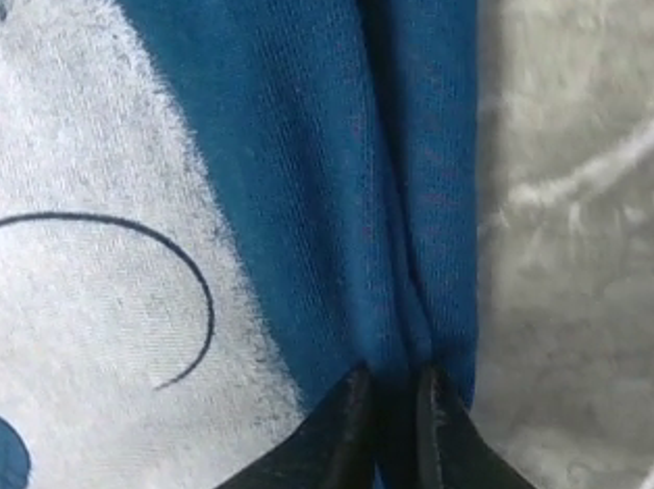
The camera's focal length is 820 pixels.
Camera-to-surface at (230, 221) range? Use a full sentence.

The camera is separated from the surface at (230, 221) by 0.137 m.

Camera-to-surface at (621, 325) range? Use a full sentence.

The camera is separated from the surface at (621, 325) by 0.133 m.

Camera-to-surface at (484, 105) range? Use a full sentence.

The camera is separated from the surface at (484, 105) by 0.129 m.

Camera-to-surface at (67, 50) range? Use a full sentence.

The camera is separated from the surface at (67, 50) by 0.135 m.

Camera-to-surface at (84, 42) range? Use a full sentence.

The camera is separated from the surface at (84, 42) by 0.134 m.

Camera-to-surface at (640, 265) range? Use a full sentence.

The camera is separated from the surface at (640, 265) by 0.128 m.

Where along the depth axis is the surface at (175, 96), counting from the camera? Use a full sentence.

The distance between the lens and the surface at (175, 96) is 0.133 m.

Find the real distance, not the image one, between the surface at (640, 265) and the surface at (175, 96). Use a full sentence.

As the crow flies, the surface at (640, 265) to the surface at (175, 96) is 0.079 m.

